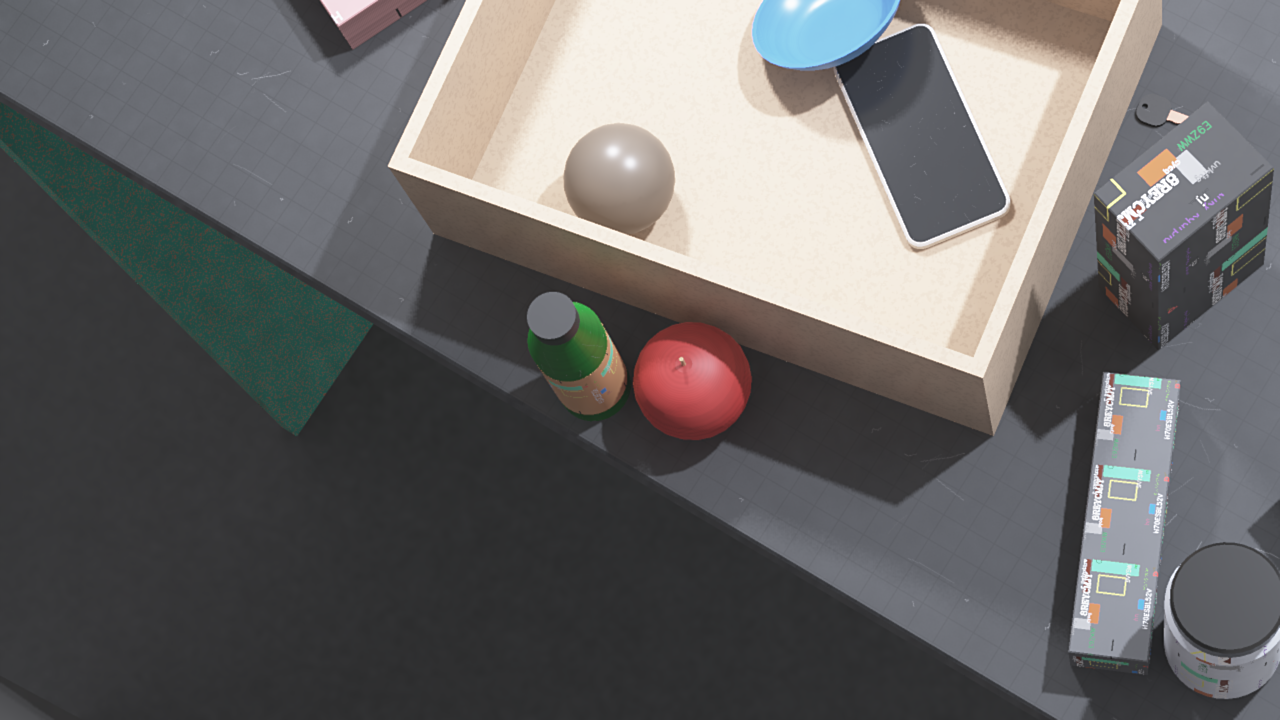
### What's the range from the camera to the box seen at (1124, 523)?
Approximately 1.70m.

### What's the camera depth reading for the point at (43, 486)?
Maybe 2.86m.

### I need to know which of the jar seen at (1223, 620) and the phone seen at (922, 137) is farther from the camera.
the phone

